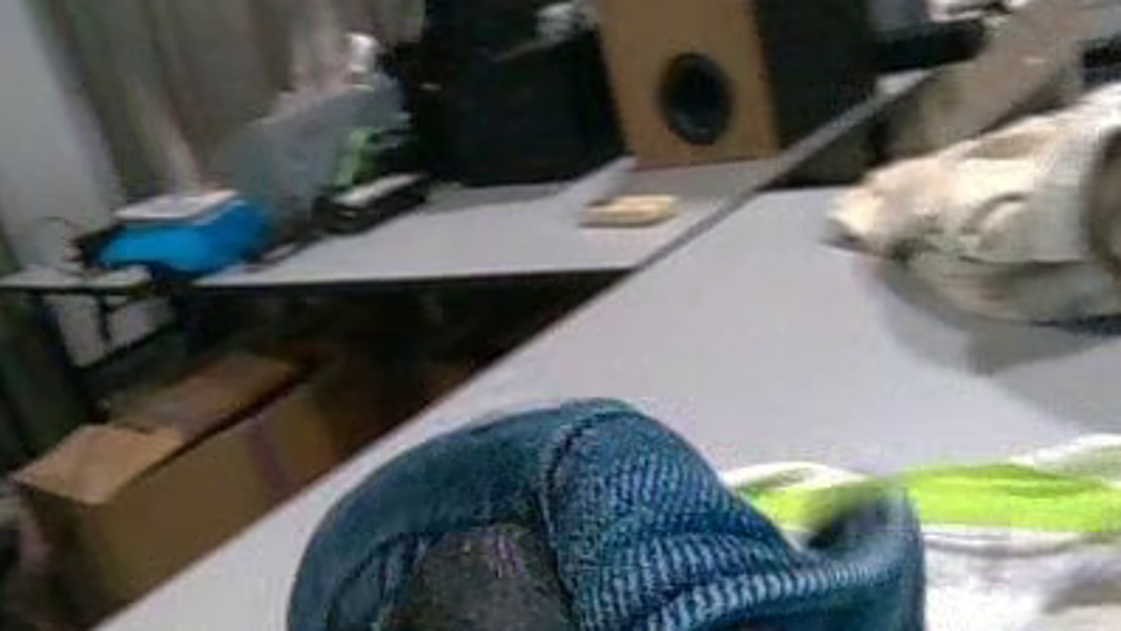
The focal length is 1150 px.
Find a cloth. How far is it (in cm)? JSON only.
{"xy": [1074, 212], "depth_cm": 64.3}
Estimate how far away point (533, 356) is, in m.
0.951
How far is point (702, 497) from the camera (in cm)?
8.7
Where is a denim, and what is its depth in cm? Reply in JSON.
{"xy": [668, 559], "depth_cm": 7.8}
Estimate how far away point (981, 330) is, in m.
0.767
